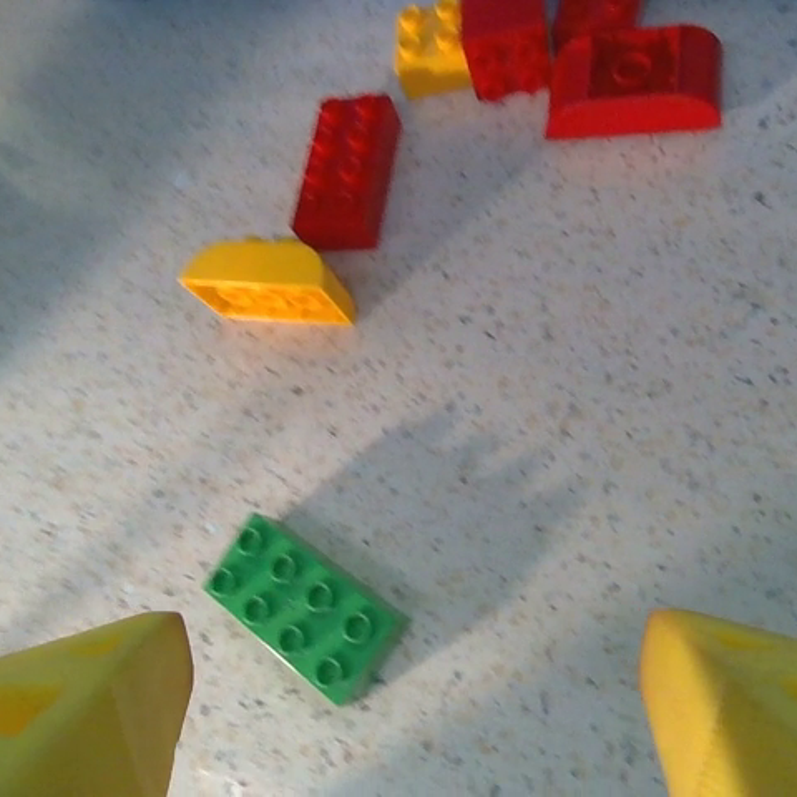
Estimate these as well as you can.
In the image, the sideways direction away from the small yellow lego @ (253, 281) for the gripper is right.
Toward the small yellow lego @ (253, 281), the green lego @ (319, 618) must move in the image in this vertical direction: up.
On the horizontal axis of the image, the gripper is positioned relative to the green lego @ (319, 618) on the right.
